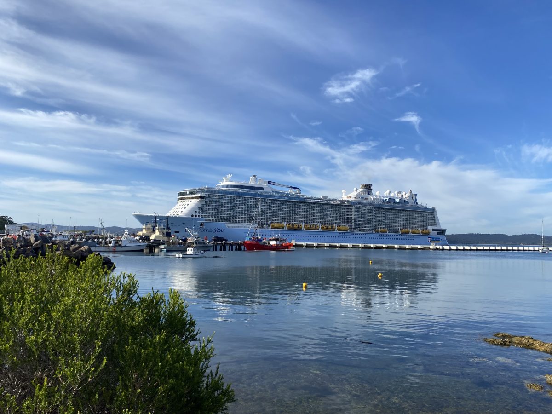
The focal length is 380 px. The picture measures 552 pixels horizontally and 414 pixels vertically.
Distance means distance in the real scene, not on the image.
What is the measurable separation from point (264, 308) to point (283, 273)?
18.9m

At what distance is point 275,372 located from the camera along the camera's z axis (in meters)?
10.3

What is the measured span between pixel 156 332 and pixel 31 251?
120 ft

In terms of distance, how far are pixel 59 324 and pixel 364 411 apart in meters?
6.32

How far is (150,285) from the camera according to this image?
27.2 m

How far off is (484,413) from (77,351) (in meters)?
8.06

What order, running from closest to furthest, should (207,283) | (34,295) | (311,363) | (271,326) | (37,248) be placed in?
(34,295) → (311,363) → (271,326) → (207,283) → (37,248)

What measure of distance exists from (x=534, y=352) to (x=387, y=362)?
5.51 metres

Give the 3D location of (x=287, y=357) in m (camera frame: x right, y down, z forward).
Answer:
(0.34, 4.57, 11.62)

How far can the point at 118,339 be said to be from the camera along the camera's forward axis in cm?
539

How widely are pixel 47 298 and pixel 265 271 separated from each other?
34937 mm

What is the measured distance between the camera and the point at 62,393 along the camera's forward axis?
4.38m

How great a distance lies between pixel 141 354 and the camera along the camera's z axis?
495 centimetres

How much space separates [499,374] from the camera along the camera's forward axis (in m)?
10.5

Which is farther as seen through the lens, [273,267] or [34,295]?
[273,267]

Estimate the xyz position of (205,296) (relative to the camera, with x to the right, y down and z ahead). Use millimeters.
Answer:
(-4178, 5321, 22594)

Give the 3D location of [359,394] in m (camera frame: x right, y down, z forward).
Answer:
(1.96, 4.41, 8.98)

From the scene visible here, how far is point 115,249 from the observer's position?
73.2 meters

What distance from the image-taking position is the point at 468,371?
34.8ft

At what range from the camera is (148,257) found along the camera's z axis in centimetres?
5900

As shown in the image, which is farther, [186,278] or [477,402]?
[186,278]

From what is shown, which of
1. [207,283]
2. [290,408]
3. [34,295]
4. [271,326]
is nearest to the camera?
[34,295]

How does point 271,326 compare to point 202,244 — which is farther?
point 202,244
